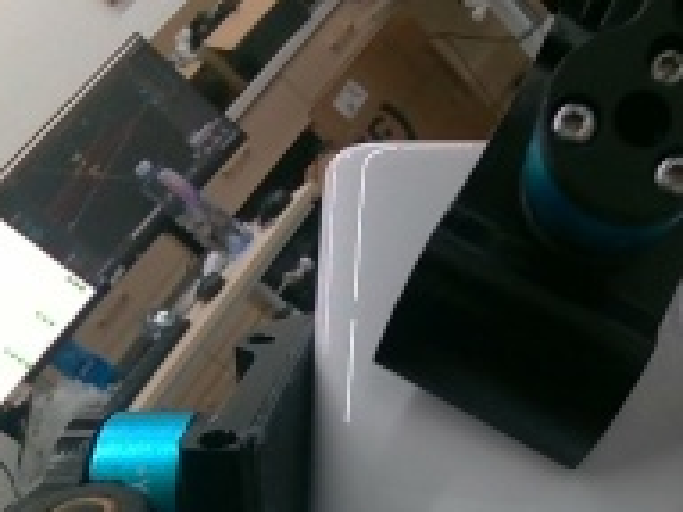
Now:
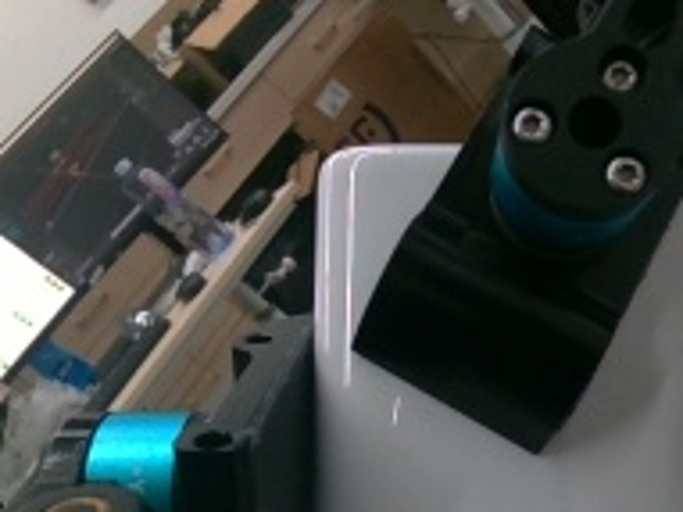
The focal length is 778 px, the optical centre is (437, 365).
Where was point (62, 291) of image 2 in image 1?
[83, 291]
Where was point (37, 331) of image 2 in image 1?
[59, 330]
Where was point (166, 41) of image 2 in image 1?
[184, 42]
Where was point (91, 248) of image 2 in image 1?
[111, 249]
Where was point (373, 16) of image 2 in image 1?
[391, 16]
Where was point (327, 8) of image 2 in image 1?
[344, 9]
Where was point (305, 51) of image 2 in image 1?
[323, 52]
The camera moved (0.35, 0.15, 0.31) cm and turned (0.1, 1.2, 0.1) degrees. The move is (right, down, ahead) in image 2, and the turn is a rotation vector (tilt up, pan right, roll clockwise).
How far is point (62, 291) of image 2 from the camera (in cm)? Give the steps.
Same point in image 1: (83, 291)
Lens distortion: small
Corrected for the turn = (83, 291) rotated by (-0.1, -1.2, -0.1) degrees = (63, 292)
Parallax in x = 63 - 62 = 1 px, too small to triangulate
Estimated depth ≈ 162.9 cm
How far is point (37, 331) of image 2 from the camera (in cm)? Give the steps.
Same point in image 1: (59, 330)
Lens distortion: small
Corrected for the turn = (59, 330) rotated by (-0.1, -1.2, -0.1) degrees = (39, 332)
Parallax in x = 39 - 37 = 2 px, too small to triangulate
Estimated depth ≈ 160.1 cm
